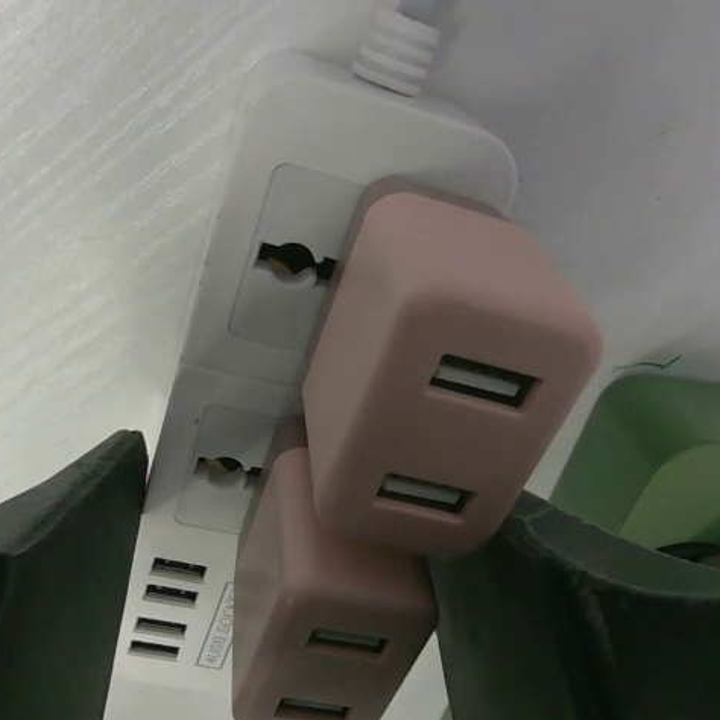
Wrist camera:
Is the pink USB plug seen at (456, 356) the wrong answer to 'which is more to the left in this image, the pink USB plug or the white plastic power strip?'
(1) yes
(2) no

(1)

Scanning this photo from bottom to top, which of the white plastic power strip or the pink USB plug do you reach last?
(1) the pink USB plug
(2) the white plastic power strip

(2)

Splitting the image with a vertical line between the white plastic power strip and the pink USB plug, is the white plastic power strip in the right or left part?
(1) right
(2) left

(2)

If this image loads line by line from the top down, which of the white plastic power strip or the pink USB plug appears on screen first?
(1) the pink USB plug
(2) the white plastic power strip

(2)

